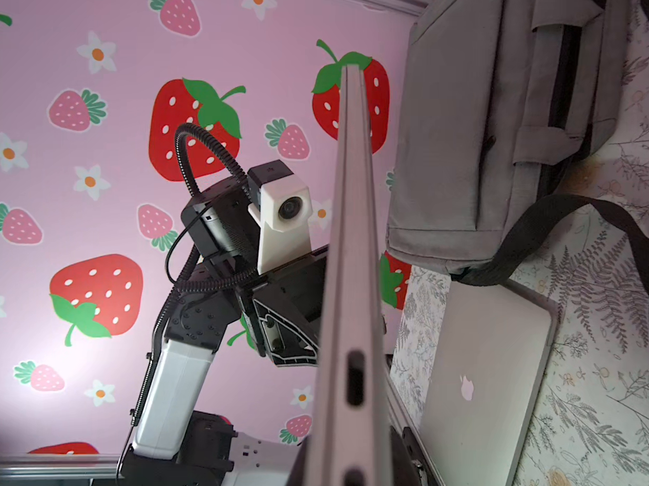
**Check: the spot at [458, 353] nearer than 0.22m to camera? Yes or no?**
no

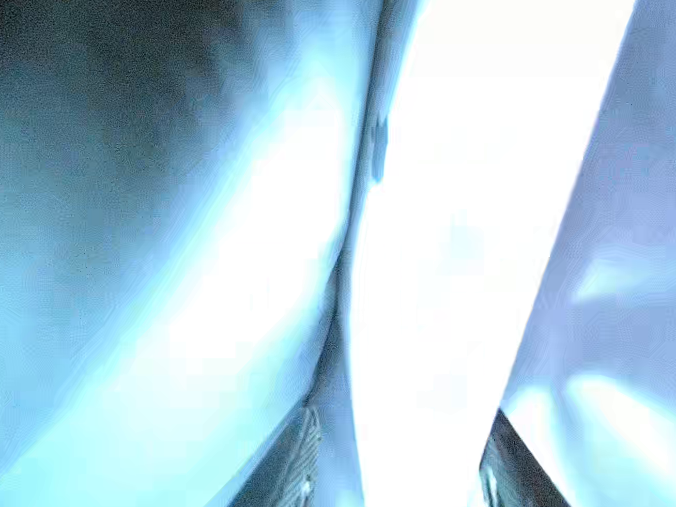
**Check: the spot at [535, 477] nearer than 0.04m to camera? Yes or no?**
no

